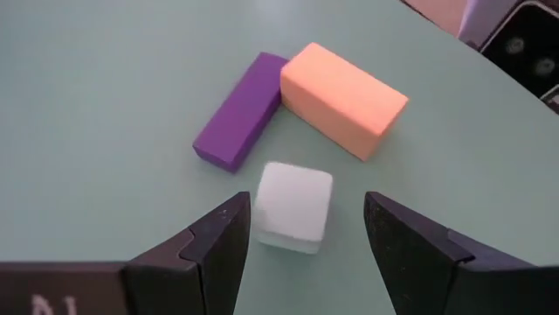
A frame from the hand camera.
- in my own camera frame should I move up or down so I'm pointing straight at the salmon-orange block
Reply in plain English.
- In the picture, up.
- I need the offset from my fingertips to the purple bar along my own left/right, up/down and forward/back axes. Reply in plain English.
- The move is 3 centimetres to the left, 2 centimetres up and 5 centimetres forward.
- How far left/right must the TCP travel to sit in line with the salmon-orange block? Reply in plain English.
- About 2 centimetres to the right, I think.
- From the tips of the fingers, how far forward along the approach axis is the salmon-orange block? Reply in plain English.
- About 4 centimetres.
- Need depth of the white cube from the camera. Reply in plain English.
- 11 centimetres, roughly.
